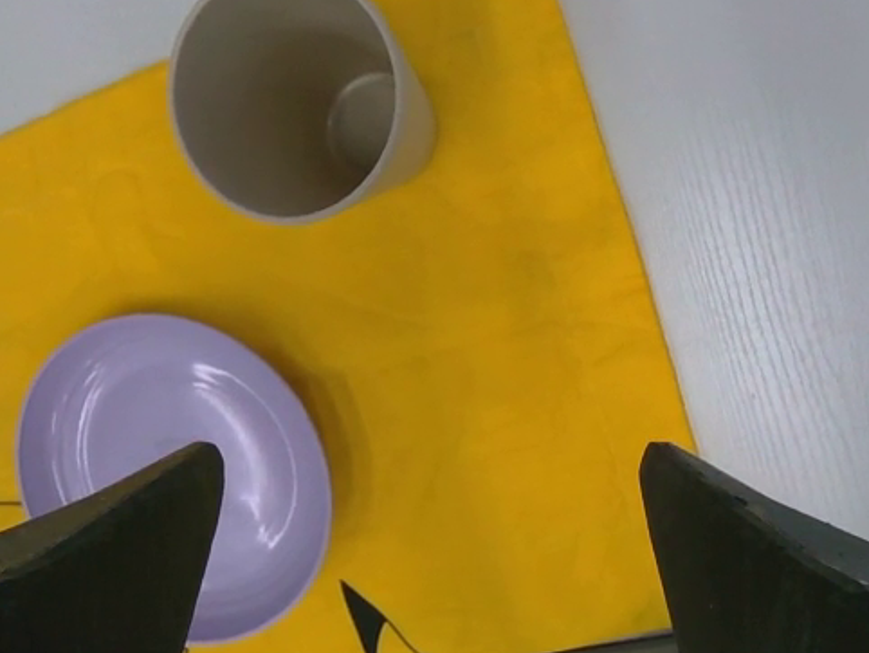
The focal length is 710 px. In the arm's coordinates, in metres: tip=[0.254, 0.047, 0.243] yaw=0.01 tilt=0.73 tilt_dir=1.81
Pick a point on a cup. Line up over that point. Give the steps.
Cup: pixel (300, 109)
Spot straight below the gripper: (520, 323)
Gap right in the image: about -0.105 m
Gap up in the image: about 0.104 m
Image right, in the arm's axes = (cos(yaw), sin(yaw)) = (cos(0.01), sin(0.01)) = (1.000, 0.010)
Image up, in the arm's axes = (-sin(yaw), cos(yaw)) = (-0.010, 1.000)
Move = gap right * image right + gap up * image up = -0.105 * (1.000, 0.010) + 0.104 * (-0.010, 1.000) = (-0.106, 0.103) m
Goal = tip + move = (0.254, 0.047) + (-0.106, 0.103) = (0.148, 0.150) m
Distance to move = sqrt((-0.106)^2 + 0.103^2) = 0.148 m
Lined up already (within 0.02 m)? 0.148 >= 0.02, so no
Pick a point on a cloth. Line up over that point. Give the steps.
Cloth: pixel (460, 329)
Spot straight below the gripper: (520, 323)
Gap right in the image: about -0.032 m
Gap up in the image: about -0.005 m
Image right, in the arm's axes = (cos(yaw), sin(yaw)) = (cos(0.01), sin(0.01)) = (1.000, 0.010)
Image up, in the arm's axes = (-sin(yaw), cos(yaw)) = (-0.010, 1.000)
Move = gap right * image right + gap up * image up = -0.032 * (1.000, 0.010) + (-0.005) * (-0.010, 1.000) = (-0.032, -0.005) m
Goal = tip + move = (0.254, 0.047) + (-0.032, -0.005) = (0.222, 0.042) m
Distance to move = sqrt((-0.032)^2 + (-0.005)^2) = 0.032 m
Lined up already (within 0.02 m)? 0.032 >= 0.02, so no
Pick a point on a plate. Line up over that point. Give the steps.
Plate: pixel (145, 385)
Spot straight below the gripper: (520, 323)
Gap right in the image: about -0.218 m
Gap up in the image: about -0.043 m
Image right, in the arm's axes = (cos(yaw), sin(yaw)) = (cos(0.01), sin(0.01)) = (1.000, 0.010)
Image up, in the arm's axes = (-sin(yaw), cos(yaw)) = (-0.010, 1.000)
Move = gap right * image right + gap up * image up = -0.218 * (1.000, 0.010) + (-0.043) * (-0.010, 1.000) = (-0.218, -0.045) m
Goal = tip + move = (0.254, 0.047) + (-0.218, -0.045) = (0.036, 0.002) m
Distance to move = sqrt((-0.218)^2 + (-0.045)^2) = 0.223 m
Lined up already (within 0.02 m)? 0.223 >= 0.02, so no
